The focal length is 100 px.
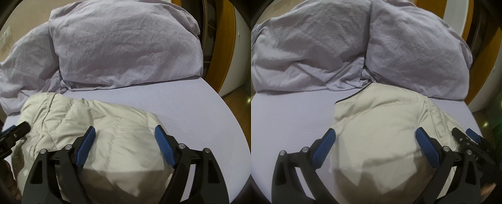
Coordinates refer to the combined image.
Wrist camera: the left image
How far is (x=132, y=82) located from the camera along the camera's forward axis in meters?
0.285

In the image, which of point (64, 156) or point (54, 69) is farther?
point (54, 69)

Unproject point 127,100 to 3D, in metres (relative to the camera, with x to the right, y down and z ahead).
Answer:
(0.007, -0.004, 0.258)

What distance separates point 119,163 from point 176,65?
311 millimetres

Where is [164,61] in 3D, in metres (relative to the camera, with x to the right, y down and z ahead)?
(0.118, -0.121, 0.257)

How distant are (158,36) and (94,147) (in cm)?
29.1

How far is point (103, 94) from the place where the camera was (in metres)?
0.284

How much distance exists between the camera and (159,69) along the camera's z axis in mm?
269

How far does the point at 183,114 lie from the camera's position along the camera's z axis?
0.204 meters

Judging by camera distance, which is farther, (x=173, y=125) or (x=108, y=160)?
(x=173, y=125)

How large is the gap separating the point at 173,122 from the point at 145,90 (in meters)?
0.128

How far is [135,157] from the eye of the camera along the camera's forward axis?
8.5 cm

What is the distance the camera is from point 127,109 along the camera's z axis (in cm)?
16.2

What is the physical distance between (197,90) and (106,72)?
301 millimetres

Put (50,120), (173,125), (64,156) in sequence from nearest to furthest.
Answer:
(64,156) < (50,120) < (173,125)

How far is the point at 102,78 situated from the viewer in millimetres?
284

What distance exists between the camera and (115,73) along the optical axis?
0.277 meters

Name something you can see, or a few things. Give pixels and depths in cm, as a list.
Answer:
- cream puffer jacket [110,125]: 12.4 cm
- bed [188,106]: 21.7 cm
